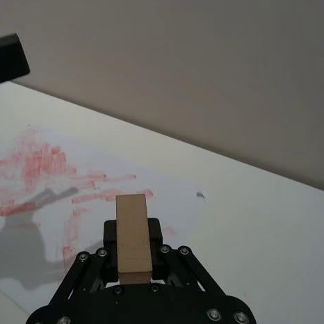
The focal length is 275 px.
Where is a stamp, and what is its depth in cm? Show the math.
Position in the image: (132, 232)
Opposite edges: (116, 239), (149, 238)
Span in pixels = √((149 - 116)² + (239 - 238)²) = 33 px
Real span ≈ 1.8 cm
Distance from the camera = focal length × real span / span in pixels = 275 × 1.8 / 33 = 15.0 cm
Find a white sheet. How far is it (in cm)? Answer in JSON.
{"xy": [41, 192], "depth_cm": 34.3}
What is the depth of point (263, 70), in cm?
29.3
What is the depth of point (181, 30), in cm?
31.7
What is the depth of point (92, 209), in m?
0.321
